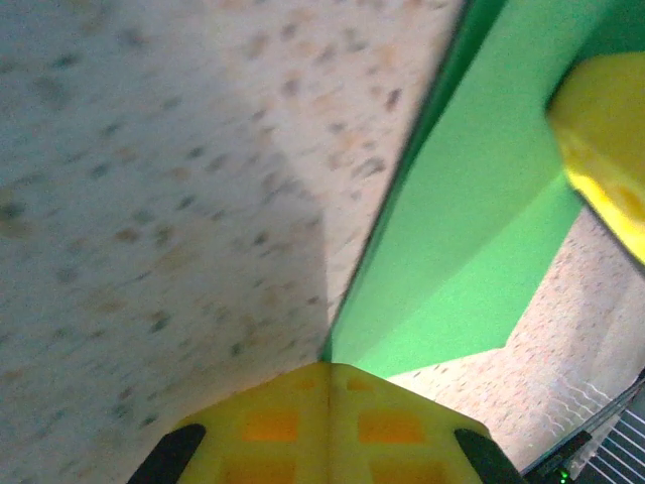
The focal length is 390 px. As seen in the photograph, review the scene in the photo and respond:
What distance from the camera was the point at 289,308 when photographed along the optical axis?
0.08m

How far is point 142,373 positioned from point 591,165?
106 millimetres

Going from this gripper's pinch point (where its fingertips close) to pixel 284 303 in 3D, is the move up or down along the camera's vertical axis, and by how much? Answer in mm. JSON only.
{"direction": "up", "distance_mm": 23}

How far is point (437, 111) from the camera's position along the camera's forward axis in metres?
0.07

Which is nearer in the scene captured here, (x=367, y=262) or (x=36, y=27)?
(x=36, y=27)

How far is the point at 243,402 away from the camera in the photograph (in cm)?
7.1

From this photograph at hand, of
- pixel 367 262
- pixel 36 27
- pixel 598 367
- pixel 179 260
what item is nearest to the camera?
pixel 36 27

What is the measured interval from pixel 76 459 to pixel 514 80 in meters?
0.11

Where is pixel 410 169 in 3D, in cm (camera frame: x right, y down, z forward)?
(1.7, -1.4, 7.7)

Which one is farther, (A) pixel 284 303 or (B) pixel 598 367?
(B) pixel 598 367

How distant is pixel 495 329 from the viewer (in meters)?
0.14

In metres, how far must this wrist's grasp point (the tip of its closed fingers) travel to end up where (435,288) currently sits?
0.04

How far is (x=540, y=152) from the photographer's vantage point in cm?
10.2

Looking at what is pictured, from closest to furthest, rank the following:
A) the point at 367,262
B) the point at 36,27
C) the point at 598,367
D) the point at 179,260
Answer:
the point at 36,27, the point at 179,260, the point at 367,262, the point at 598,367

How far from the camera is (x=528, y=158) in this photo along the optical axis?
0.10 m

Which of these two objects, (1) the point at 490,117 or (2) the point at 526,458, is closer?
(1) the point at 490,117

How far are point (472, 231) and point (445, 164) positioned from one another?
26 millimetres

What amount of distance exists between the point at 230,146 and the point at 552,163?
0.310 feet

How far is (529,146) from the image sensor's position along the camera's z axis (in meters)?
0.10

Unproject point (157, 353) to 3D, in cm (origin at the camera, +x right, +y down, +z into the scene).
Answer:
(-2.7, 1.8, 6.3)

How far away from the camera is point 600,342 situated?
260mm

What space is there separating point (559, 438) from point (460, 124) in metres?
0.39

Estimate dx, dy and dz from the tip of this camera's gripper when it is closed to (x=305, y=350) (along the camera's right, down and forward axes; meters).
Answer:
(-0.005, -0.011, -0.008)

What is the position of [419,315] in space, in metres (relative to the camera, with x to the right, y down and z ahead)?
(0.026, 0.020, 0.106)

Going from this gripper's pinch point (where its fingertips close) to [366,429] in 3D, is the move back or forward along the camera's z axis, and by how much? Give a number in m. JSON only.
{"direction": "back", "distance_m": 0.025}

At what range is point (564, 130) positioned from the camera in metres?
0.09

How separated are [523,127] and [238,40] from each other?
73 millimetres
